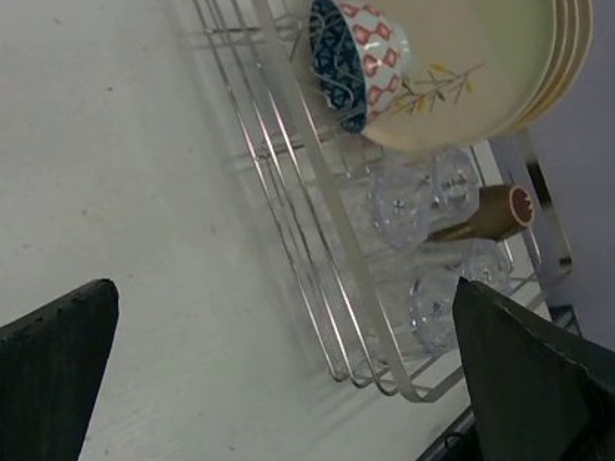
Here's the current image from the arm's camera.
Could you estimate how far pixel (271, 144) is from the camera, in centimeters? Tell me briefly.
The distance from the camera to pixel (271, 144) is 48.3 centimeters.
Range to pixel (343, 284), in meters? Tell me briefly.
From where the picture was taken, pixel (343, 284) is about 0.528 meters away.
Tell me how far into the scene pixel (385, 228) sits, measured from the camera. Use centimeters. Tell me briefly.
Measured from the camera, pixel (385, 228) is 40.5 centimeters away.
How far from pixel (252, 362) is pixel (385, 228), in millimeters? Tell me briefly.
Between pixel (385, 228) and pixel (252, 362), the distance is 149 millimeters.
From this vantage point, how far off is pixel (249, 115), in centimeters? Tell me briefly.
In camera coordinates, pixel (249, 115) has a depth of 49.8 centimeters.
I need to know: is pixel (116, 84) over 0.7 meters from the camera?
nope
